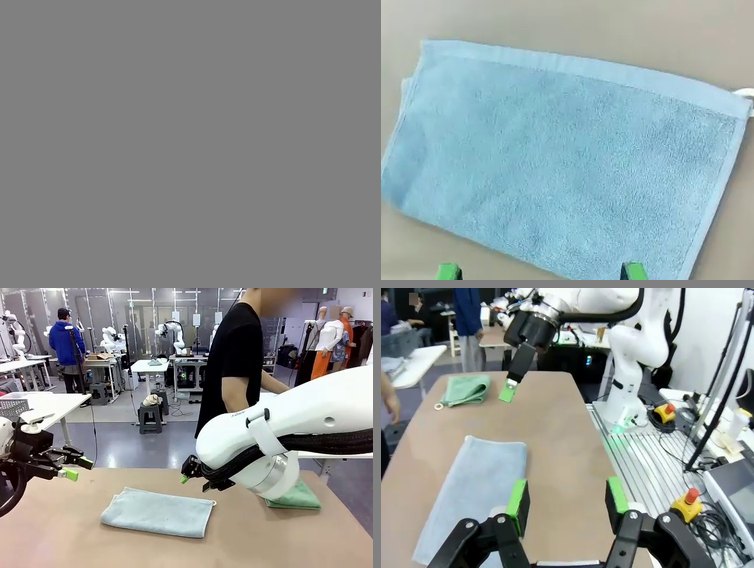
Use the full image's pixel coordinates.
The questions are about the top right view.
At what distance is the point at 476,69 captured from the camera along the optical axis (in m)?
0.389

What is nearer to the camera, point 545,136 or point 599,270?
point 599,270

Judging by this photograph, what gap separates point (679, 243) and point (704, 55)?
0.145m

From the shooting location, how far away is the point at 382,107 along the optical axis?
45.3 cm

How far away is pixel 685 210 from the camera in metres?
0.284

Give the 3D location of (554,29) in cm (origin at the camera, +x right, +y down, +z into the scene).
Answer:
(-1.1, -10.3, 35.6)

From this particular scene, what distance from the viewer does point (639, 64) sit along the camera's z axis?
31.5 cm

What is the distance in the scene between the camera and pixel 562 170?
0.333m

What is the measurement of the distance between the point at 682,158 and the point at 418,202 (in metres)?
0.278

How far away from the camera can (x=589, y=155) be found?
12.77 inches

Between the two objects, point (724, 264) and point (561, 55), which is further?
point (561, 55)

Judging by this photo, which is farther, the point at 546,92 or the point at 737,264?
the point at 546,92

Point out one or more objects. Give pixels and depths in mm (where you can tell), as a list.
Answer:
- small ring tag (749, 100)
- towel (561, 168): 334 mm

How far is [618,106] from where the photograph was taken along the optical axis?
318 mm

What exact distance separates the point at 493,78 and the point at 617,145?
142mm

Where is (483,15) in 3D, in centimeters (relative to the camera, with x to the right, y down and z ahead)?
(-8.7, -13.2, 39.6)

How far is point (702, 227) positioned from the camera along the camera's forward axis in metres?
0.275

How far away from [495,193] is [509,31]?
0.523ft
